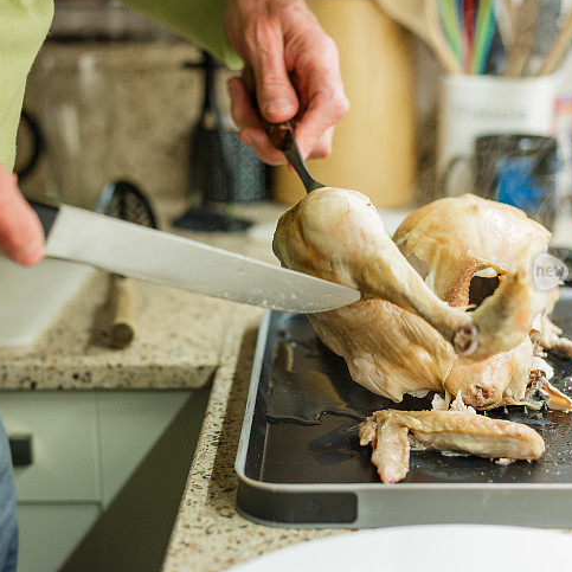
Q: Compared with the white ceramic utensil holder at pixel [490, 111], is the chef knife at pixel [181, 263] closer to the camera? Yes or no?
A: Yes
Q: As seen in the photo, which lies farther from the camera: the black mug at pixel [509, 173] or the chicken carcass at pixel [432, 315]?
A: the black mug
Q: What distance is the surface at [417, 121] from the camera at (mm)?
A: Depth: 1398 mm.
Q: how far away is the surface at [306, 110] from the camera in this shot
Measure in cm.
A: That's 99.0 cm.
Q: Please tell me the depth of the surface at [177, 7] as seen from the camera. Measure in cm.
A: The depth is 106.0 cm.
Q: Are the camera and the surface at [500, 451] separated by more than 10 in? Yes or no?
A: Yes
